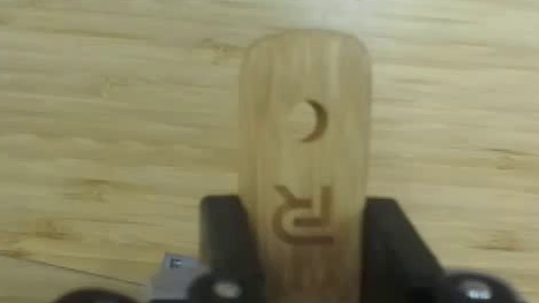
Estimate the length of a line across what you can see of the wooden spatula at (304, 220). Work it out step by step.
True span: about 2.2 cm
Endpoints: (248, 218), (361, 222)
Span in pixels = sqrt((361 - 248)^2 + (222 - 218)^2) = 113 px
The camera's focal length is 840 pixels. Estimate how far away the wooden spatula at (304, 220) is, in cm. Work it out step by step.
Distance = focal length * true span / span in pixels = 840 * 2.2 / 113 = 16.4 cm
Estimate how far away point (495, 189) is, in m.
0.325
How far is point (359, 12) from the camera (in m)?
0.319
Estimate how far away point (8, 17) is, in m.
0.313
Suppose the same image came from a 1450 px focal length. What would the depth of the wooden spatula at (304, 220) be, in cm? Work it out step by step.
Distance = focal length * true span / span in pixels = 1450 * 2.2 / 113 = 28.2 cm
